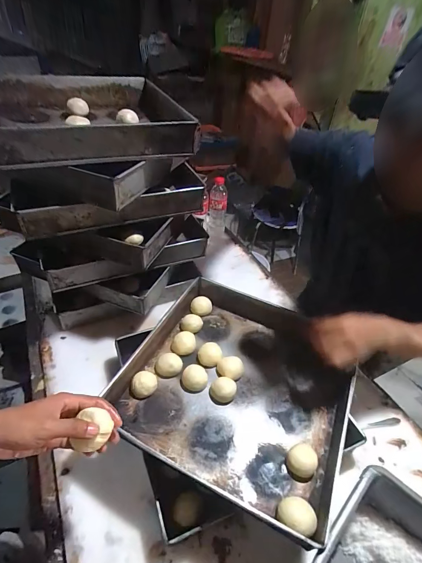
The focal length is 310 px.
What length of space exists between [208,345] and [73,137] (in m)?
0.507

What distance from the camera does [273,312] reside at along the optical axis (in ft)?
2.490

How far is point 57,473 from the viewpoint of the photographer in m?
0.587

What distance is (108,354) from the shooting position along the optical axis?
2.557ft

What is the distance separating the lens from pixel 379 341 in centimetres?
56.6

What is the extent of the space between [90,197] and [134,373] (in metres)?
0.374

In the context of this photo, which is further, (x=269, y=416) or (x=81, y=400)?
(x=269, y=416)

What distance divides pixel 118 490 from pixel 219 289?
475 millimetres

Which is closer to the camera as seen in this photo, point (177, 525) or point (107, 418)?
point (107, 418)

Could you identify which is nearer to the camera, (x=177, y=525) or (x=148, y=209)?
(x=177, y=525)

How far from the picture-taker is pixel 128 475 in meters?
0.586

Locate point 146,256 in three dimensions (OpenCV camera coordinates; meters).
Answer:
(-0.147, -0.057, 0.698)

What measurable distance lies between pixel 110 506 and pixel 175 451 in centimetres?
15.4

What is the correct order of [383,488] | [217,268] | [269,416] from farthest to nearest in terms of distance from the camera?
[217,268], [269,416], [383,488]

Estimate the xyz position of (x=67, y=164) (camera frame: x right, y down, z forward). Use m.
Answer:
(-0.274, -0.223, 0.586)

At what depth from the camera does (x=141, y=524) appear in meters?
0.536

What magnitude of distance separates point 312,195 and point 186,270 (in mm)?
1611

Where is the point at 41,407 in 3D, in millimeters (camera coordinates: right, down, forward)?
(-223, 167, 404)

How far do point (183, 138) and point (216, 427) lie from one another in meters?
0.575

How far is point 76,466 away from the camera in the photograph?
59.5 centimetres

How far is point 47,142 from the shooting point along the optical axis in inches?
22.07

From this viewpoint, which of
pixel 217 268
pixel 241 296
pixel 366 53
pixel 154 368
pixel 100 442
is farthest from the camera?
pixel 366 53

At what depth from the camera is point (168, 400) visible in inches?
24.97
